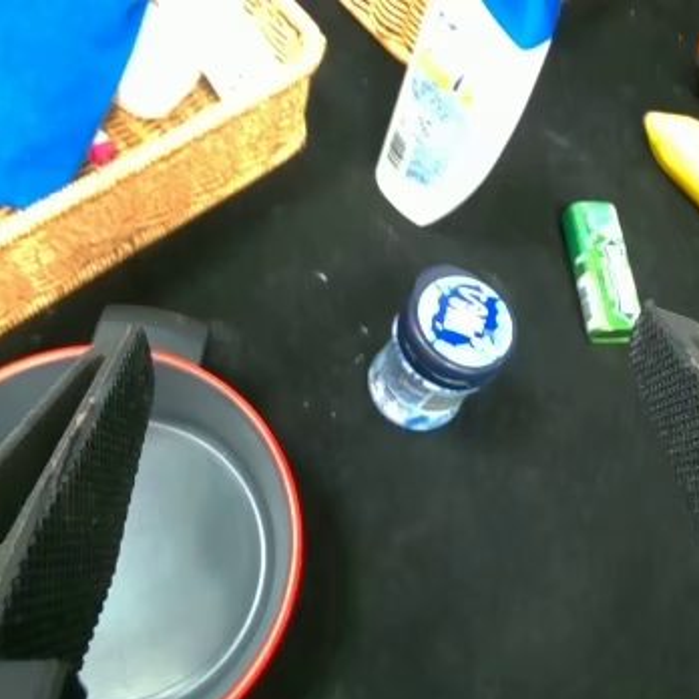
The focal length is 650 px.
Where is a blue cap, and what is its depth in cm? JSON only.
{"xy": [456, 328], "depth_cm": 25.9}
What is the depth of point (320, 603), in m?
0.284
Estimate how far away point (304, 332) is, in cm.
33.3
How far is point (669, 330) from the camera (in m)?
0.115
